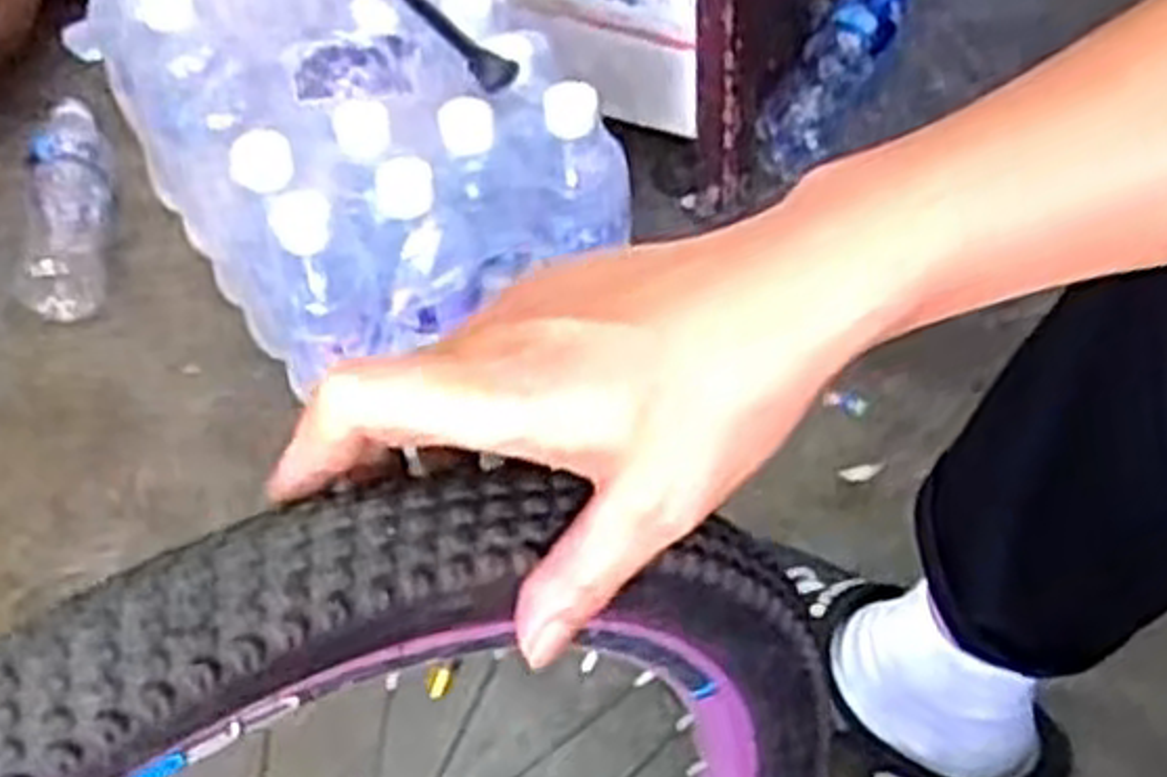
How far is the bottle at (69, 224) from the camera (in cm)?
111.7
